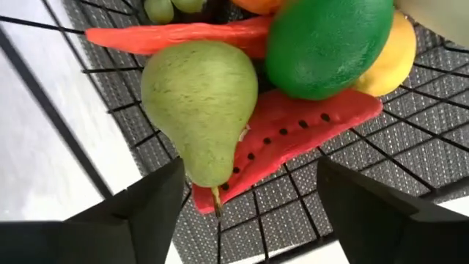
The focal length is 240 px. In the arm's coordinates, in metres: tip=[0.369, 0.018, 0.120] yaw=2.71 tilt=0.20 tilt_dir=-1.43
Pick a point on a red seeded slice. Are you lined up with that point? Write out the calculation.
Red seeded slice: at (294, 128)
Spot straight below the gripper: (258, 144)
Offset right in the image ~ 0.024 m
Offset up in the image ~ 0.009 m
Image right, in the arm's axes = (cos(yaw), sin(yaw)) = (cos(2.71), sin(2.71)) = (-0.908, 0.418)
Image up, in the arm's axes = (-sin(yaw), cos(yaw)) = (-0.418, -0.908)
Move = offset right * image right + offset up * image up = 0.024 * (-0.908, 0.418) + 0.009 * (-0.418, -0.908) = (-0.026, 0.002) m
New position = tip + move = (0.369, 0.018) + (-0.026, 0.002) = (0.343, 0.020) m
Distance to move = sqrt((-0.026)**2 + 0.002**2) = 0.026 m
Lined up (within 0.02 m)? 0.026 >= 0.02, so no
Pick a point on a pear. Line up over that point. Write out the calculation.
Pear: at (199, 106)
Spot straight below the gripper: (258, 144)
Offset right in the image ~ -0.031 m
Offset up in the image ~ 0.026 m
Image right, in the arm's axes = (cos(yaw), sin(yaw)) = (cos(2.71), sin(2.71)) = (-0.908, 0.418)
Image up, in the arm's axes = (-sin(yaw), cos(yaw)) = (-0.418, -0.908)
Move = offset right * image right + offset up * image up = -0.031 * (-0.908, 0.418) + 0.026 * (-0.418, -0.908) = (0.017, -0.037) m
New position = tip + move = (0.369, 0.018) + (0.017, -0.037) = (0.386, -0.019) m
Distance to move = sqrt(0.017**2 + (-0.037)**2) = 0.041 m
Lined up before the move (within 0.02 m)? 0.041 >= 0.02, so no
